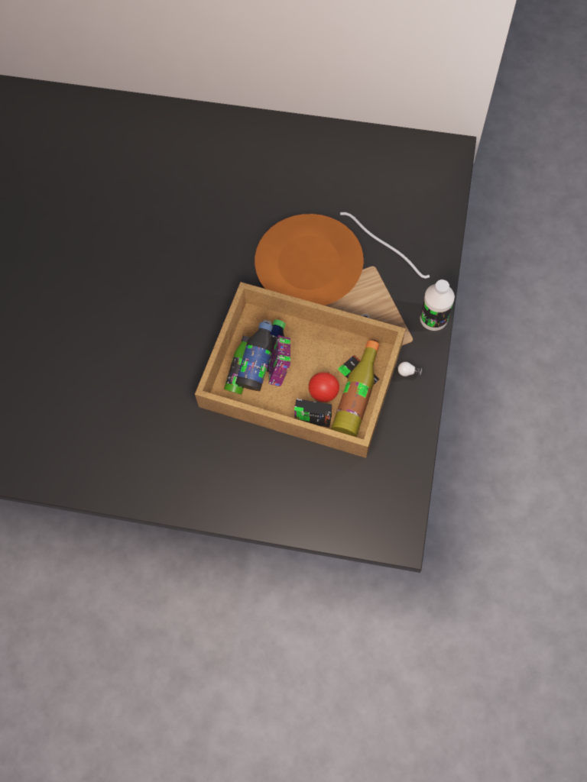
Operator: Let me know whether the box located at (313, 412) is farther from the camera than 0.9 m.
[A] Yes
[B] No
Robot: [A] Yes
Operator: Need to know if the surface at (536, 438) is further from the camera than the surface at (280, 323).
[A] Yes
[B] No
Robot: [A] Yes
Operator: What depth would a depth sensor at the camera report for the bottle located at (356, 393)?
[A] 0.94 m
[B] 0.21 m
[C] 0.45 m
[D] 1.98 m
Robot: [D] 1.98 m
Operator: 4 m: is the plate located at (309, 259) farther than that from the camera?
[A] Yes
[B] No
Robot: [B] No
Operator: What's the as-the-crow-flies distance from the plate located at (309, 259) to the bottle located at (356, 393)?
[A] 0.40 m
[B] 0.09 m
[C] 0.88 m
[D] 0.18 m
Robot: [A] 0.40 m
